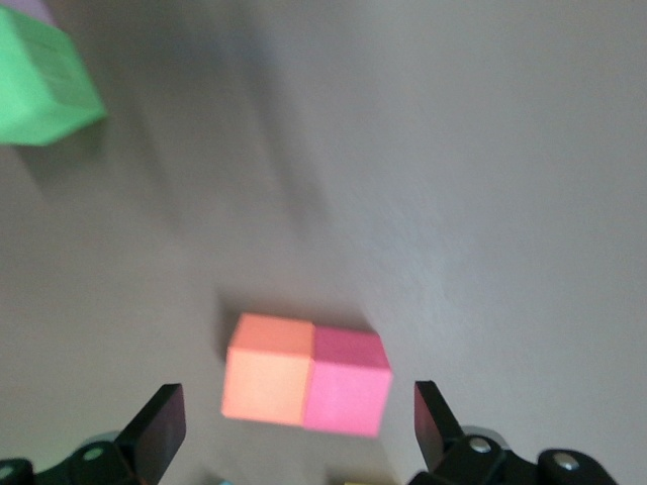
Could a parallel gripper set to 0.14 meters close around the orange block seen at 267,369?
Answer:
yes
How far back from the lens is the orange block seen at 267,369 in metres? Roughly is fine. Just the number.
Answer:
0.29
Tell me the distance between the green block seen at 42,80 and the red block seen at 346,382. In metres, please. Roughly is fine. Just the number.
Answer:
0.29
